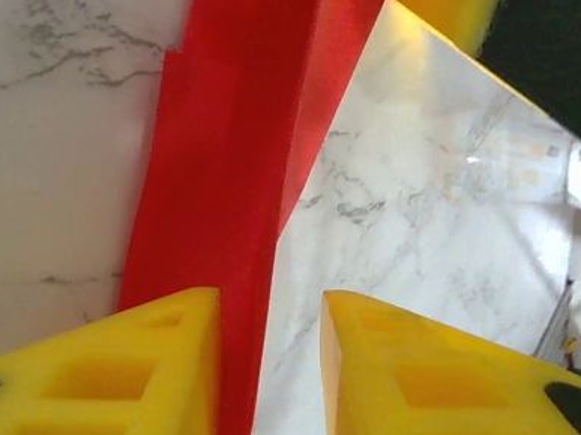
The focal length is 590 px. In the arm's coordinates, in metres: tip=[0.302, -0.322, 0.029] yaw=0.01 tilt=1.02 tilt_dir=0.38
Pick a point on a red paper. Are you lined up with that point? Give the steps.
Red paper: pixel (284, 12)
Going straight down, the gripper lands at: (224, 303)
Gap right in the image ~ 0.016 m
Gap up in the image ~ 0.049 m
Image right, in the arm's axes = (cos(yaw), sin(yaw)) = (cos(0.01), sin(0.01)) = (1.000, 0.010)
Image up, in the arm's axes = (-sin(yaw), cos(yaw)) = (-0.010, 1.000)
Move = gap right * image right + gap up * image up = 0.016 * (1.000, 0.010) + 0.049 * (-0.010, 1.000) = (0.016, 0.049) m
New position = tip + move = (0.302, -0.322) + (0.016, 0.049) = (0.318, -0.273) m
Length of the move = sqrt(0.016**2 + 0.049**2) = 0.052 m
Lined up (within 0.02 m)? 0.052 >= 0.02, so no
